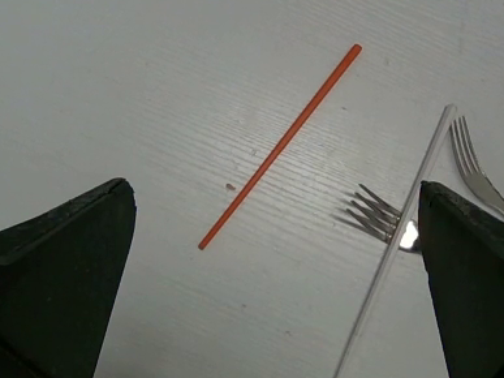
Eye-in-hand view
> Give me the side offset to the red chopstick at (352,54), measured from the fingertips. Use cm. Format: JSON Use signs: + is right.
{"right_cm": 4.9}
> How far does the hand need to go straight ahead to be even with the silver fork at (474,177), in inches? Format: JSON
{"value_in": 5.4}
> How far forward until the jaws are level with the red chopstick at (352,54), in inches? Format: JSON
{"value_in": 8.4}
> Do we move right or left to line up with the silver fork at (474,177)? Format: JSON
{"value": "right"}
